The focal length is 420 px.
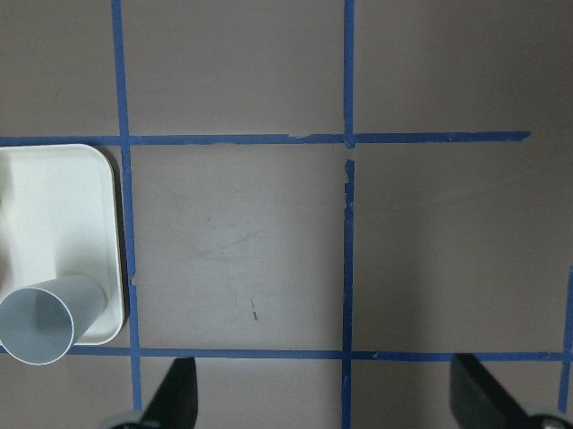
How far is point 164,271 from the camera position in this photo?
465mm

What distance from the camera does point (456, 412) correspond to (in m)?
0.130

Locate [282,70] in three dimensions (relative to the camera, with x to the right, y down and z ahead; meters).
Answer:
(-0.011, -0.146, 0.425)

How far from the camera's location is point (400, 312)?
461 millimetres

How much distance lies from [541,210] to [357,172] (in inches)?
7.71

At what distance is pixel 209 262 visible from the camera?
1.514 ft

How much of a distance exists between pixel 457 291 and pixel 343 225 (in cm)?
14.4

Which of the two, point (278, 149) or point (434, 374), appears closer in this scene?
point (278, 149)

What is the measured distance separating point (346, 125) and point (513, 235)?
0.211 meters

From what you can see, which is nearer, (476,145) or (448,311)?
(476,145)

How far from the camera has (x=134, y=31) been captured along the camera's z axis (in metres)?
0.424

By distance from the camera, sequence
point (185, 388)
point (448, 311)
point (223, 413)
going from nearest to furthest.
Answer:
point (185, 388) → point (448, 311) → point (223, 413)

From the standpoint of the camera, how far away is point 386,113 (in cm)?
42.8

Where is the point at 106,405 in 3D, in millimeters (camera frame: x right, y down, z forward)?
(-222, 228, 495)

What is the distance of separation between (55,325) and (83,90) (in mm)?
251

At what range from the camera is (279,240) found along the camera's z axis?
0.454 meters

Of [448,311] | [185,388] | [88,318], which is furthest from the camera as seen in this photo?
[448,311]

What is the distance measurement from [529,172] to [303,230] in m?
0.241

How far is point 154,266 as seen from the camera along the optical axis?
0.465m

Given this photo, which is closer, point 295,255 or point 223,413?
point 295,255

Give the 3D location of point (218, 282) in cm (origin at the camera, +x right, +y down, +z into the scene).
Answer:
(-8.4, 7.7, 46.5)

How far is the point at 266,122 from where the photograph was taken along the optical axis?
1.424 ft

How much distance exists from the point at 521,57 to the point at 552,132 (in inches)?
3.24
